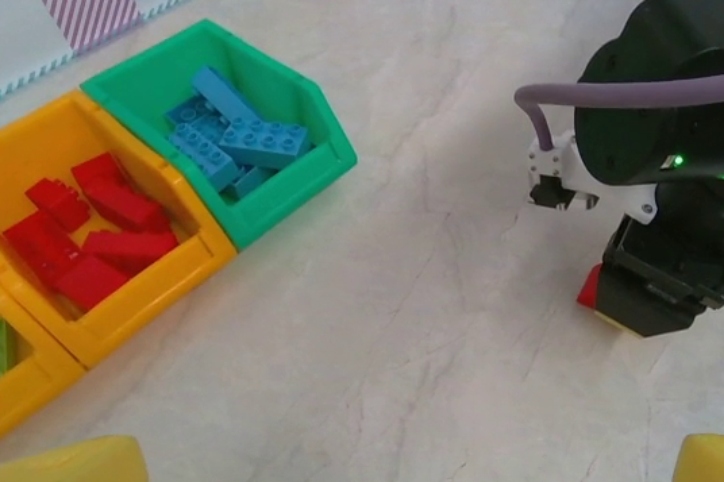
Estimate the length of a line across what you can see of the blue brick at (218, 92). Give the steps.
Real size ~ 5.5 cm
Edge pixels: (197, 72), (247, 119)
Size in pixels = sqrt((247 - 197)**2 + (119 - 72)**2) = 69 px
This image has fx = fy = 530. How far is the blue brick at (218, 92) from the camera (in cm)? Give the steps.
Distance from the camera = focal length * real size / size in pixels = 530 * 5.5 / 69 = 42.2 cm
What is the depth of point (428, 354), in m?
0.362
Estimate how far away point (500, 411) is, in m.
0.340
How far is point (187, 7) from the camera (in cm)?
60.3
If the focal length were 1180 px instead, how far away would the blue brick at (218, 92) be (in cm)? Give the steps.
Distance from the camera = focal length * real size / size in pixels = 1180 * 5.5 / 69 = 94.1 cm
